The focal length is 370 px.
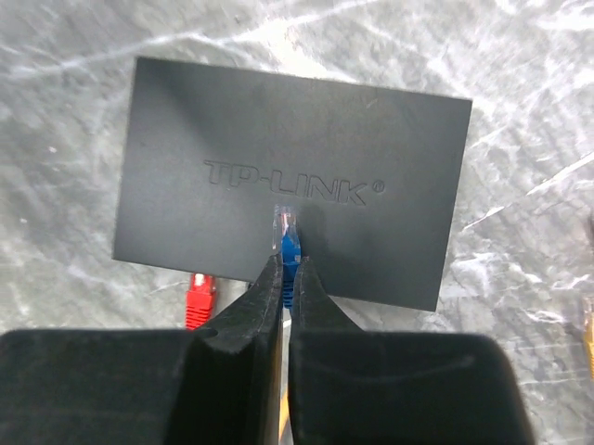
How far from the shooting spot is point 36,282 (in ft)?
0.682

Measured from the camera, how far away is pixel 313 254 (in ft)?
0.563

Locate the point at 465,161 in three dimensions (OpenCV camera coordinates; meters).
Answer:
(0.084, -0.031, 0.190)

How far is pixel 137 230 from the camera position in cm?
17.7

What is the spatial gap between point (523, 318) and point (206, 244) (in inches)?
6.67

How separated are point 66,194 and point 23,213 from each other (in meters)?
0.028

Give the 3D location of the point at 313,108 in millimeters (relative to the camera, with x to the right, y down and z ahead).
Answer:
(4, -52, 168)

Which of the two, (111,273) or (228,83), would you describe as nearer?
(228,83)

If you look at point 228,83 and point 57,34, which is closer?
point 228,83

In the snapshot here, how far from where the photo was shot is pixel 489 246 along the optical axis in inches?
7.53

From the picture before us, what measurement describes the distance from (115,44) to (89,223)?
10.0 cm

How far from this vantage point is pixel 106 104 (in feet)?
0.655

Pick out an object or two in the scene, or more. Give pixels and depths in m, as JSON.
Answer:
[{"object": "red plug", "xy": [198, 298], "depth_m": 0.185}, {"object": "flat black switch box", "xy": [186, 213], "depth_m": 0.175}, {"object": "blue plug", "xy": [289, 246], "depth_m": 0.142}]

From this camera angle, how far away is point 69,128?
0.202 metres

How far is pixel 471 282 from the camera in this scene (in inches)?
7.59

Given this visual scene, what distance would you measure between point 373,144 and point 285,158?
41 millimetres

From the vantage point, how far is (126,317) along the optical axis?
0.675 feet
